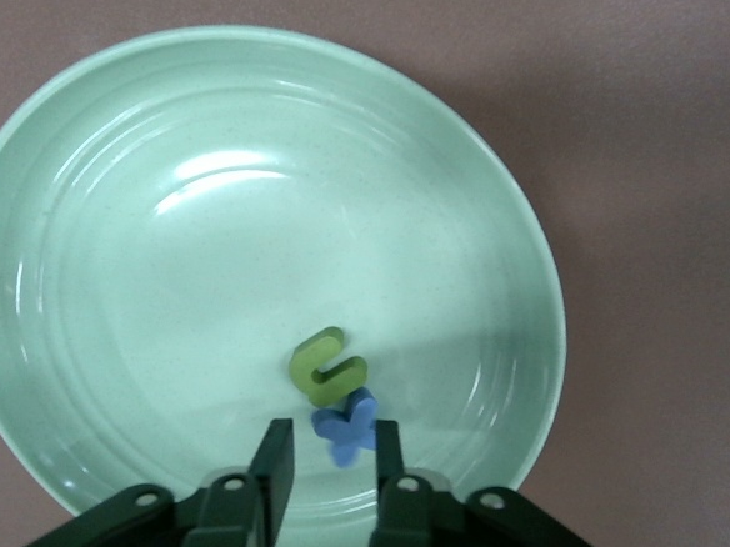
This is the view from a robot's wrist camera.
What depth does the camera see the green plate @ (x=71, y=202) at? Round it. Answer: Close to 17 cm.
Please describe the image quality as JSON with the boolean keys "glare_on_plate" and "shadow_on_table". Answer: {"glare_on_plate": true, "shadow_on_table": true}
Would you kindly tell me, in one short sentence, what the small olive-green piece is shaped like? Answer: It is curved like a letter C or a horseshoe.
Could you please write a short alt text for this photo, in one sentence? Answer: Two small foam-like pieces, one green and one blue, lie on a pale green plate near the black jaws of a gripper.
